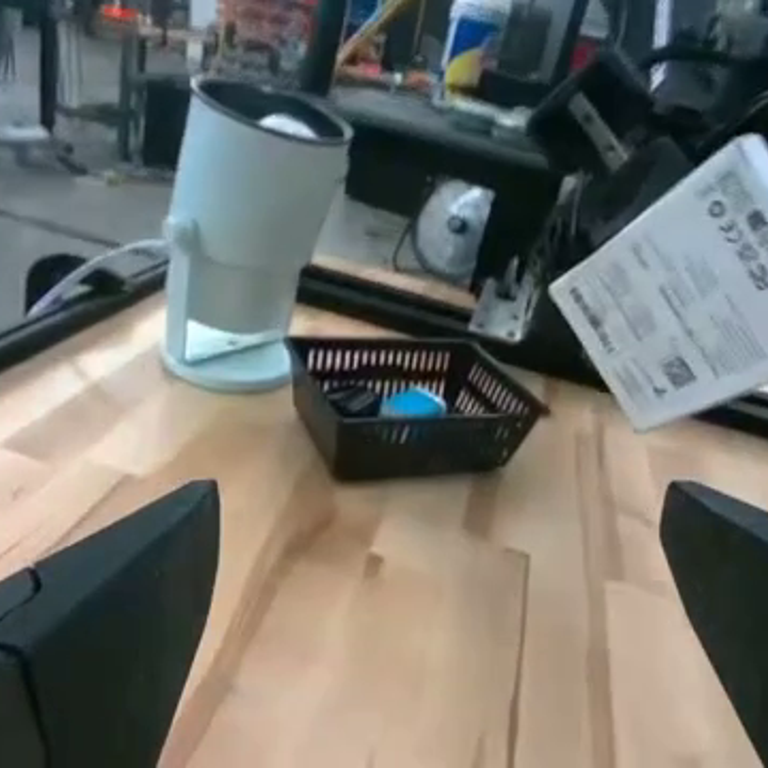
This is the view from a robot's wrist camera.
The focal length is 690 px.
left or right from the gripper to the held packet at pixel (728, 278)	Right
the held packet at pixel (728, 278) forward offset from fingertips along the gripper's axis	16 centimeters
